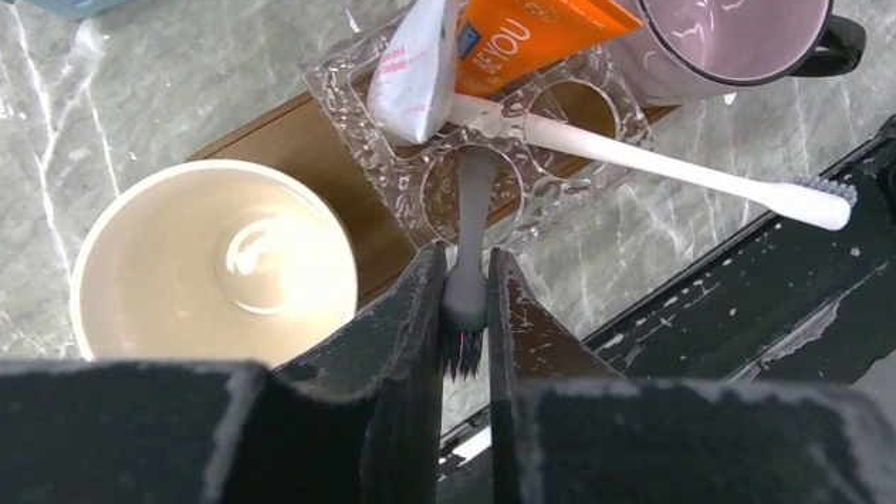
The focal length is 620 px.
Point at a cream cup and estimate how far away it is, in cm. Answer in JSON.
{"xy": [217, 264], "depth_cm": 26.6}
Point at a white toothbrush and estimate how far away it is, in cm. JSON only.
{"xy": [665, 165], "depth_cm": 21.4}
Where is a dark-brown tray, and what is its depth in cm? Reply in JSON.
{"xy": [310, 149], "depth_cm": 28.6}
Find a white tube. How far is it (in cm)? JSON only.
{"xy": [416, 44], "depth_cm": 16.6}
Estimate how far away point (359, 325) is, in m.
0.094
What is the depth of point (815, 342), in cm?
37.4
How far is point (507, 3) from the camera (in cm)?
18.2
